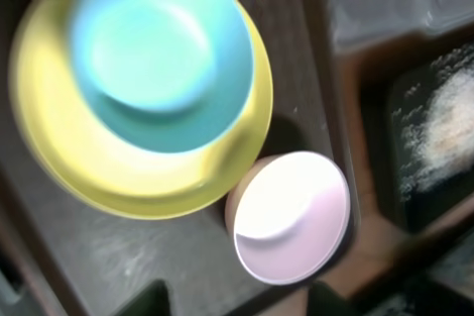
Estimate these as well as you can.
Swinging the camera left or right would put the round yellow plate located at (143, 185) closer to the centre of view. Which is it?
left
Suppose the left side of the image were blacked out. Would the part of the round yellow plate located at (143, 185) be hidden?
yes
